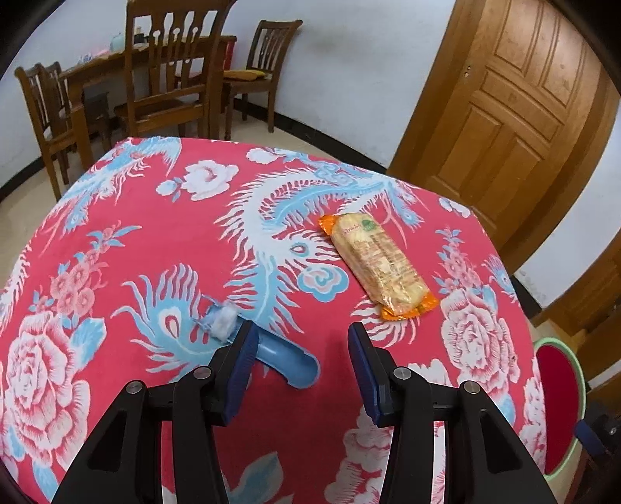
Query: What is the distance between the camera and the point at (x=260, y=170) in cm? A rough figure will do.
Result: 24
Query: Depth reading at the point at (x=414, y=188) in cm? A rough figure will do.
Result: 30
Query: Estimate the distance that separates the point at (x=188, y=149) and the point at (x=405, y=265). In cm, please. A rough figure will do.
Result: 28
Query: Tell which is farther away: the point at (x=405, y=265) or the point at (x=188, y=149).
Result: point at (x=188, y=149)
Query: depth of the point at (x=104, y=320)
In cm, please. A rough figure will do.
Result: 11
